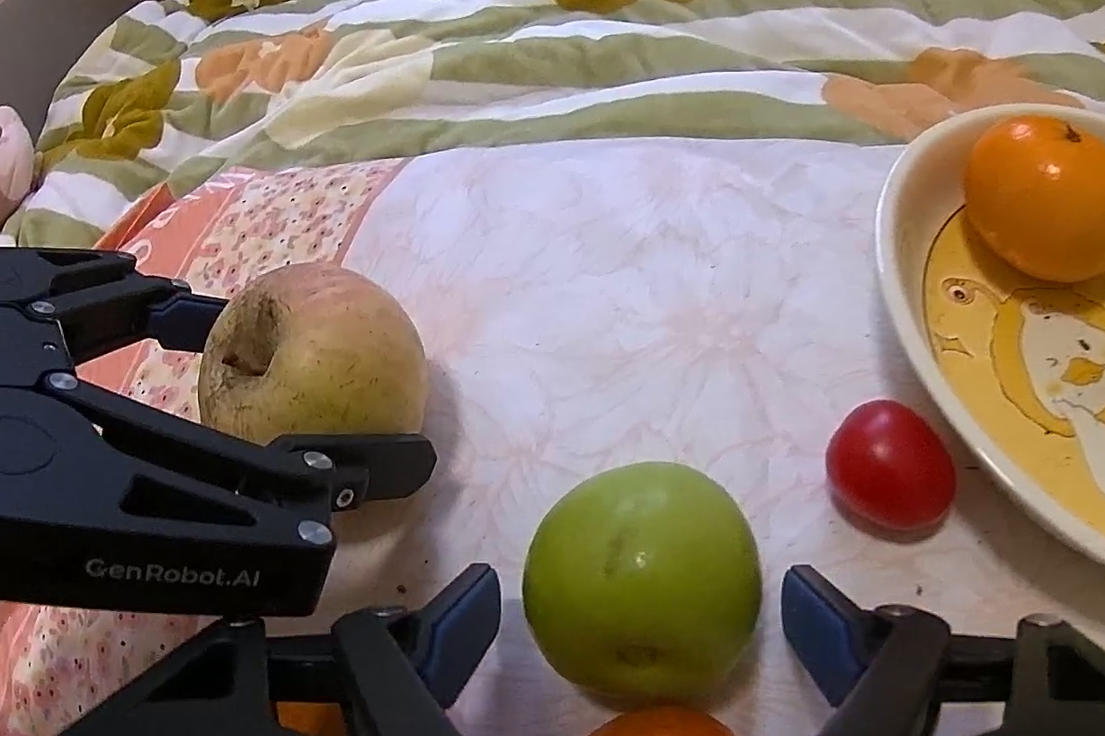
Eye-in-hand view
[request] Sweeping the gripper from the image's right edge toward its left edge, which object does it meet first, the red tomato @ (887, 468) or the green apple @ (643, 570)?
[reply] the red tomato
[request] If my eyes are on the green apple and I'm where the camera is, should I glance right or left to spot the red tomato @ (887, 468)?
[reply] right
